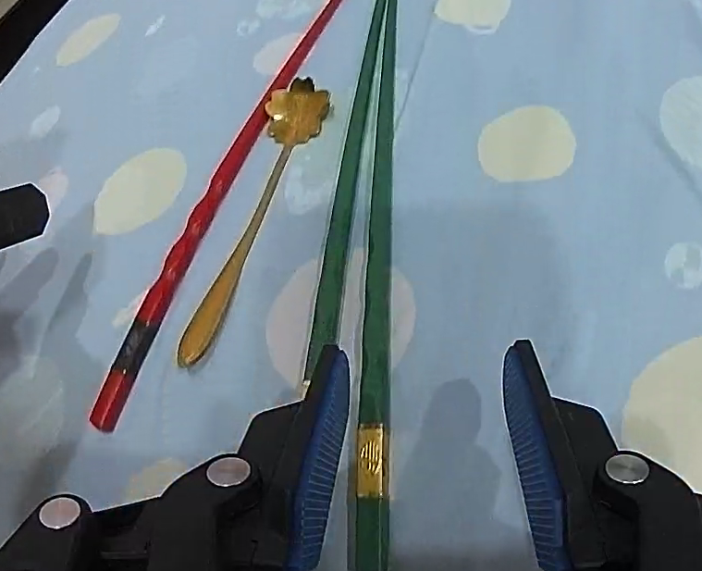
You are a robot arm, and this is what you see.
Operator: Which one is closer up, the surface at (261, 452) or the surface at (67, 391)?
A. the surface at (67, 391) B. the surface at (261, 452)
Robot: B.
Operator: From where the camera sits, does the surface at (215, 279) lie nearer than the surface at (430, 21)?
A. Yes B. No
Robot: A.
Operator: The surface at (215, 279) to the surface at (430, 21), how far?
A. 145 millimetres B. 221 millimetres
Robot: A.
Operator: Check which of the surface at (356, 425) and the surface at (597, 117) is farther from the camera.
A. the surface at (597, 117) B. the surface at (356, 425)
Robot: A.
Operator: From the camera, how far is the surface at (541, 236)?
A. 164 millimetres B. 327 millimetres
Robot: A.
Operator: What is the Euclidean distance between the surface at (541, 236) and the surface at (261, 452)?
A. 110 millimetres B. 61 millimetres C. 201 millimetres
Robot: A.
